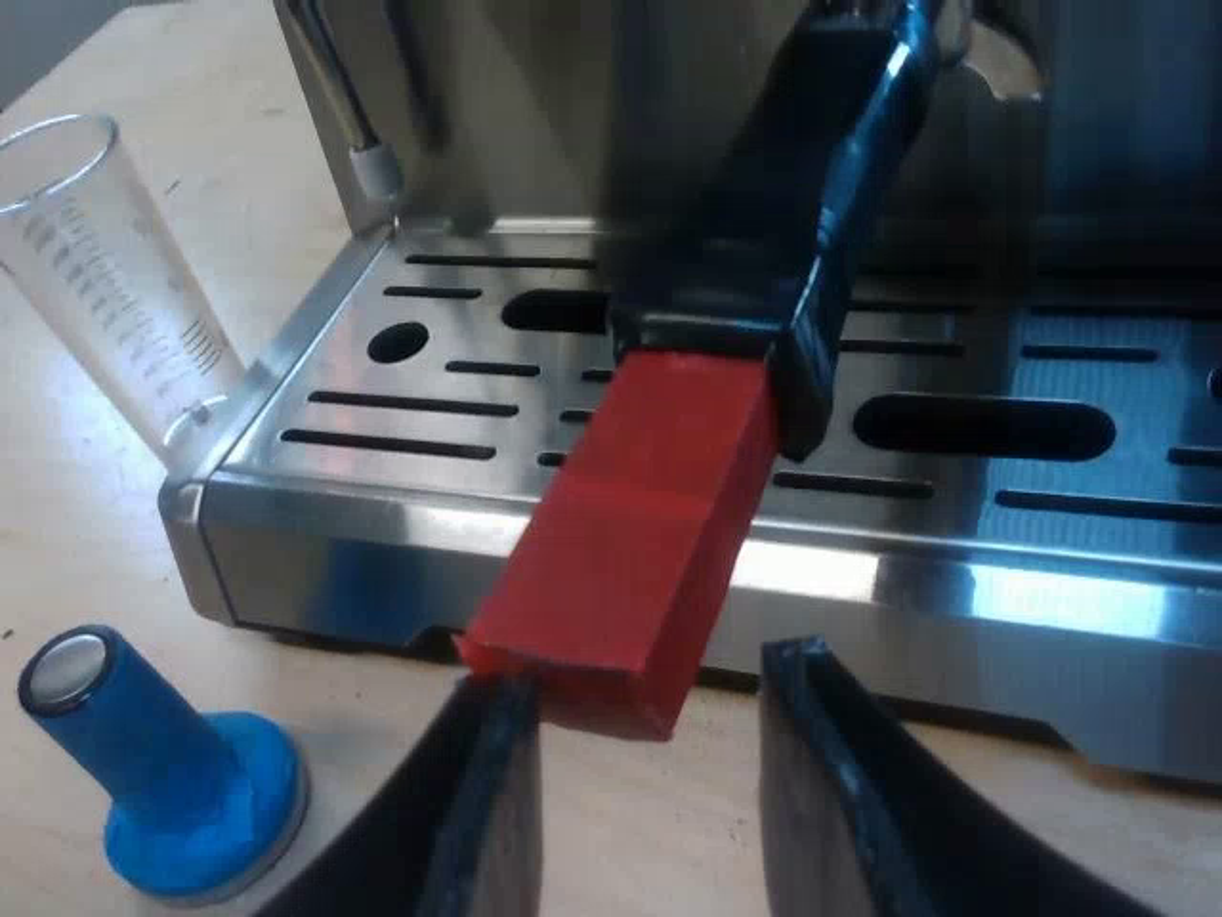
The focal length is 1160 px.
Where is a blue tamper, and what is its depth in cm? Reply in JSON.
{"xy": [205, 791], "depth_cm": 28.5}
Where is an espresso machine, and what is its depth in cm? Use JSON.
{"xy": [995, 533], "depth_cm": 24.3}
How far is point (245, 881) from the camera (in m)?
0.290
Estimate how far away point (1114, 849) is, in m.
0.251
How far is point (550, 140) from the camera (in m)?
0.340
